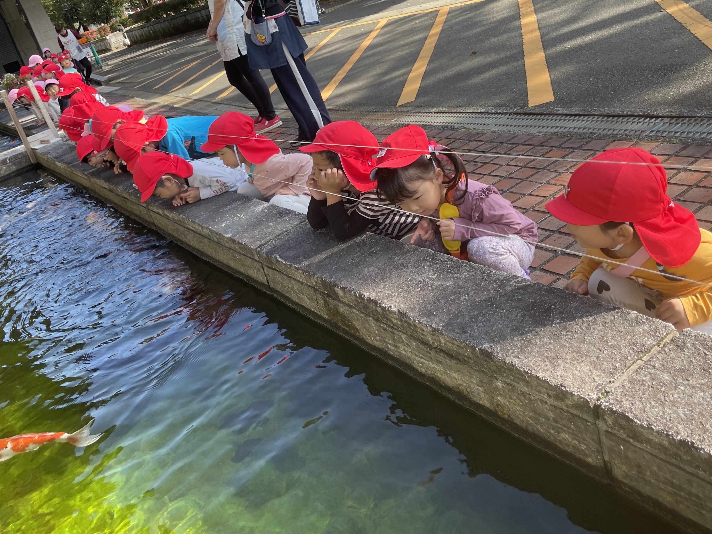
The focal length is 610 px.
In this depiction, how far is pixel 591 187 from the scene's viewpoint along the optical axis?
2.17 metres

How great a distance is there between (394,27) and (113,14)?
28956mm

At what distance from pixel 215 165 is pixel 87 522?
310 centimetres

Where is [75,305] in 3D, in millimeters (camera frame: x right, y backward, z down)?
(-2247, -4878, 309)

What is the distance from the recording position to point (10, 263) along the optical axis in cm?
627

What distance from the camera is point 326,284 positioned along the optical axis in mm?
3140

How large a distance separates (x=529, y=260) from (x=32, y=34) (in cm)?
2443

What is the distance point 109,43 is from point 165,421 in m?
29.9

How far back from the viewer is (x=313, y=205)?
11.5ft

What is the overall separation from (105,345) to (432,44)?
6507 millimetres

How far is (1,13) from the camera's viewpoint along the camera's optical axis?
981 inches

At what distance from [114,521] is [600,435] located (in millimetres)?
2127

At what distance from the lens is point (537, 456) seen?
235 centimetres

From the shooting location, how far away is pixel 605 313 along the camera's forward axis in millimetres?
2236

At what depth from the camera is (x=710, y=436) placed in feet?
5.41

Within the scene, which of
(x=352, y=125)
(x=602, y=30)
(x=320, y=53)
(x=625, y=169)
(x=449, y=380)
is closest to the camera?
(x=625, y=169)

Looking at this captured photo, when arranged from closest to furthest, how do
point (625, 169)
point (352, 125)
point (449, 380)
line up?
point (625, 169), point (449, 380), point (352, 125)

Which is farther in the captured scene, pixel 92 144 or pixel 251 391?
pixel 92 144

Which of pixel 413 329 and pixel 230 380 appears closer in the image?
pixel 413 329

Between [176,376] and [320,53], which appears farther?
[320,53]

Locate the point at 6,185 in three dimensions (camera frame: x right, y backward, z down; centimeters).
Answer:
(-559, -973, -130)

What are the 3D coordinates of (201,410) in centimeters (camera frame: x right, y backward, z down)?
(-82, -325, 76)

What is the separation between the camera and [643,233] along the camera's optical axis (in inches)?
83.2
